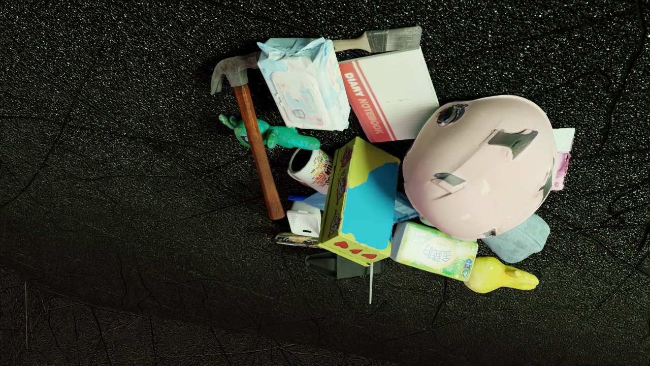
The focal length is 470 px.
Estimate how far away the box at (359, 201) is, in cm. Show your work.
Edge pixels: (373, 145), (351, 260)
True span parallel to the image plane ≈ 22.7 cm
Span in pixels = √((373 − 351)² + (260 − 145)²) = 117 px
Distance from the camera = focal length × true span / span in pixels = 470 × 22.7 / 117 = 91.2 cm
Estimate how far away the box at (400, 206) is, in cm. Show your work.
Edge pixels: (304, 202), (408, 200)
True span parallel to the image plane ≈ 24.2 cm
Span in pixels = √((408 − 304)² + (202 − 200)²) = 104 px
Distance from the camera = focal length × true span / span in pixels = 470 × 24.2 / 104 = 109.4 cm
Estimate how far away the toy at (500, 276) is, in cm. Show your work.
Edge pixels: (474, 260), (535, 287)
True span parallel to the image plane ≈ 17.9 cm
Span in pixels = √((535 − 474)² + (287 − 260)²) = 67 px
Distance from the camera = focal length × true span / span in pixels = 470 × 17.9 / 67 = 125.6 cm
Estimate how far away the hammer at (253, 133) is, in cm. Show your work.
Edge pixels: (246, 55), (272, 220)
True span parallel to the image plane ≈ 29.4 cm
Span in pixels = √((272 − 246)² + (220 − 55)²) = 167 px
Distance from the camera = focal length × true span / span in pixels = 470 × 29.4 / 167 = 82.7 cm
